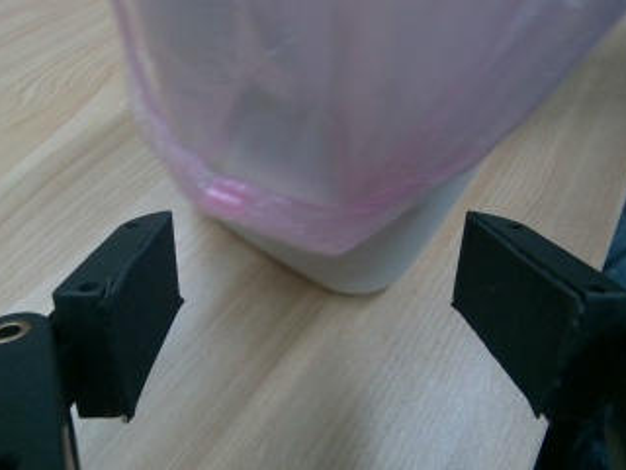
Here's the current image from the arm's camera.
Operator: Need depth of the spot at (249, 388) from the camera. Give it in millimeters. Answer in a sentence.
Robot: Looking through the camera, the spot at (249, 388) is about 139 millimetres away.
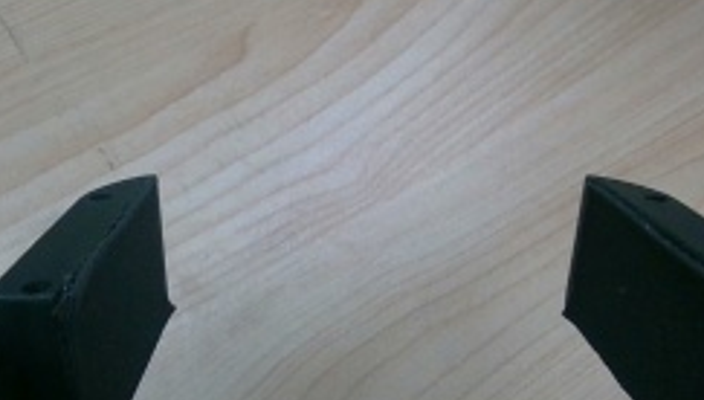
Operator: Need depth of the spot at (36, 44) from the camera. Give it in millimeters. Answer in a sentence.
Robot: Looking through the camera, the spot at (36, 44) is about 209 millimetres away.
